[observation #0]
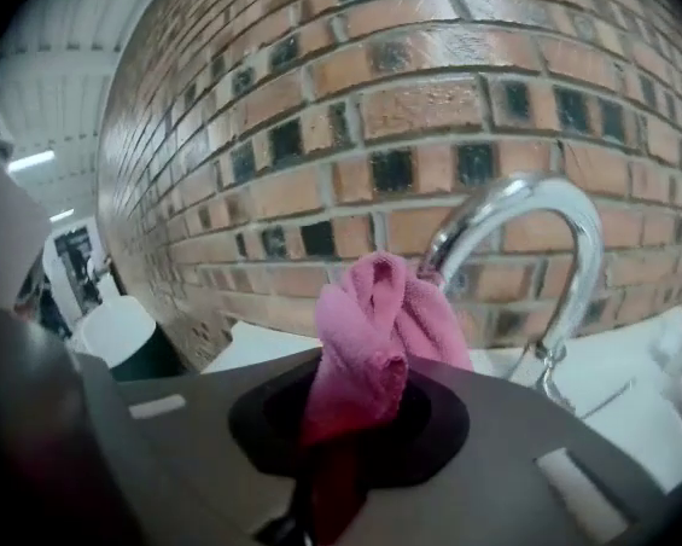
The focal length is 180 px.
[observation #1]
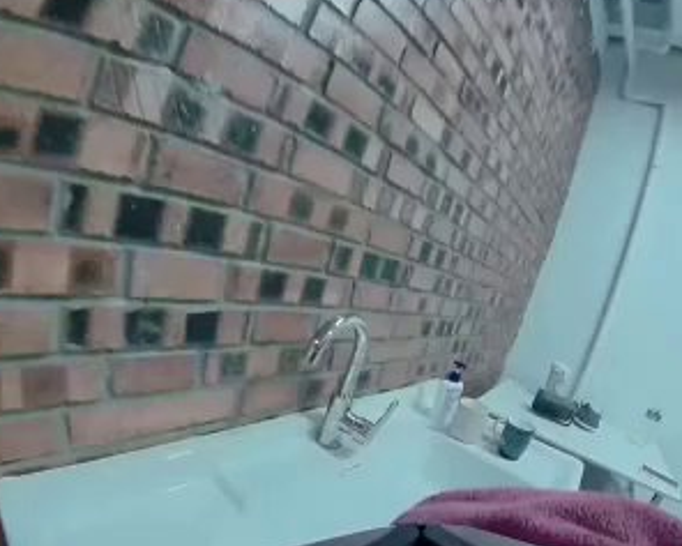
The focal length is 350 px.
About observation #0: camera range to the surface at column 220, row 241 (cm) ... 29.2
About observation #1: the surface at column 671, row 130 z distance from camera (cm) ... 125.3
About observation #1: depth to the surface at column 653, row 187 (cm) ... 128.9
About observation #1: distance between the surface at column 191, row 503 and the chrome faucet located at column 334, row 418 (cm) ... 27.6
